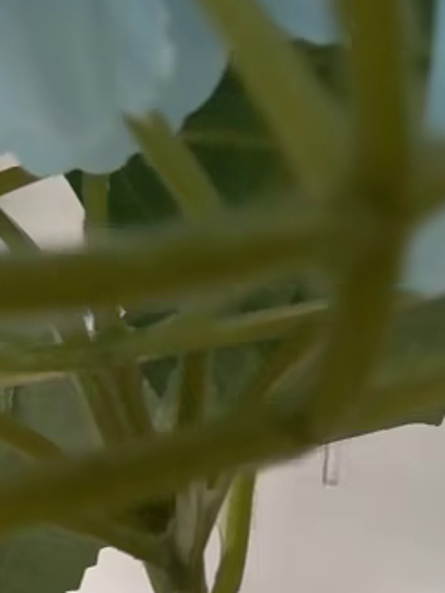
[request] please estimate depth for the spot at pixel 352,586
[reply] 9.4 inches.
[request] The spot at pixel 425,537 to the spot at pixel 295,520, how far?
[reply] 1.7 inches.
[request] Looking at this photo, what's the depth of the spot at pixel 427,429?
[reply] 9.4 inches.
